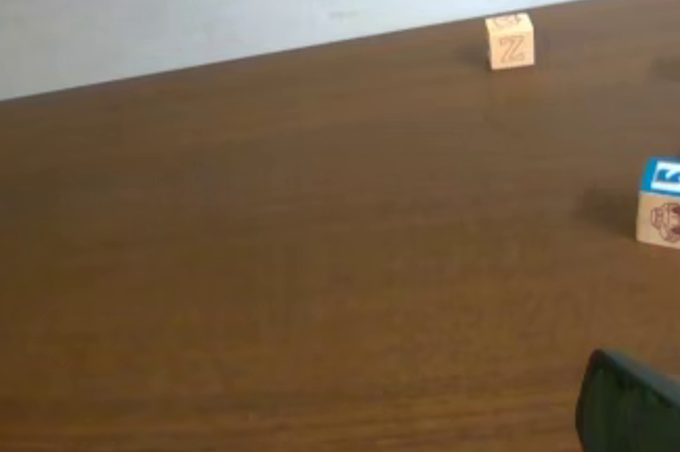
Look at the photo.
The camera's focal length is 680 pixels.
From the hand's current position, the block at column 678, row 189 is to the right.
The approach depth from the fingertips to the block at column 678, row 189 is about 194 mm.
